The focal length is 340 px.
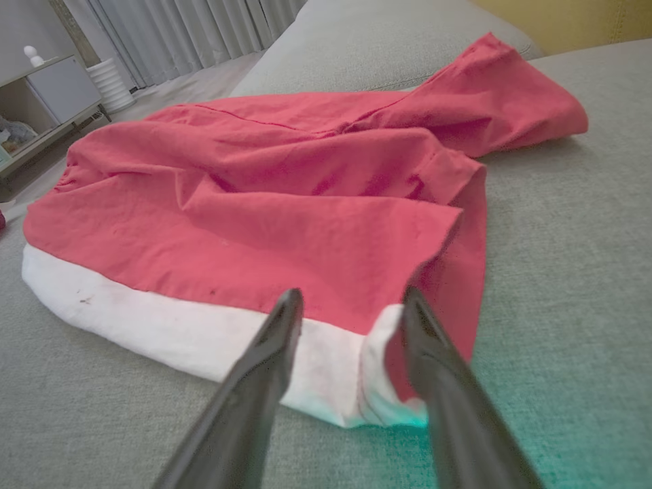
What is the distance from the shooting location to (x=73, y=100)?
95.81 inches

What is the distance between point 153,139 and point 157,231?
0.056 m

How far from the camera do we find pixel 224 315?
0.144m

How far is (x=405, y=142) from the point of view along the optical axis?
5.72 inches

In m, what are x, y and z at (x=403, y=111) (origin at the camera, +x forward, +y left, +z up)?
(0.181, -0.041, 0.070)

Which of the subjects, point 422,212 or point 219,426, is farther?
point 422,212

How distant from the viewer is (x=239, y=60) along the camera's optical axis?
3178 millimetres

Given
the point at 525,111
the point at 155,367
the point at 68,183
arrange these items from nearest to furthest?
the point at 155,367, the point at 525,111, the point at 68,183

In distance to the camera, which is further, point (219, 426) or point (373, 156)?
point (373, 156)

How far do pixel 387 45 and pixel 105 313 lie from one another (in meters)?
0.563

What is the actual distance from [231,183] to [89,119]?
3.400m

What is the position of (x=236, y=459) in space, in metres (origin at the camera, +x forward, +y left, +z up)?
(0.063, 0.017, -0.042)

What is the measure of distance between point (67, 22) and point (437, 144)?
11.934 feet

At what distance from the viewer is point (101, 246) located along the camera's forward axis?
20.3 centimetres

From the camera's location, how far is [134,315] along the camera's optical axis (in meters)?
0.155

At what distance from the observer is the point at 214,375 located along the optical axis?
0.129m

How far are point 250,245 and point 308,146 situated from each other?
56 mm

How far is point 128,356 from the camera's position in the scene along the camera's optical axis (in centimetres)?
15.5

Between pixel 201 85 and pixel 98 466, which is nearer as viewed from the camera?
pixel 98 466

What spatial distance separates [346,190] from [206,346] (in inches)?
3.66

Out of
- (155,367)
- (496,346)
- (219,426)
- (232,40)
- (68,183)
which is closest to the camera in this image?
(219,426)

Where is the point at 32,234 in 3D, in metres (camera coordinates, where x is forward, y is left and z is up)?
(0.214, 0.182, 0.006)

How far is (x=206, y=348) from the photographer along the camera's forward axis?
0.136 meters
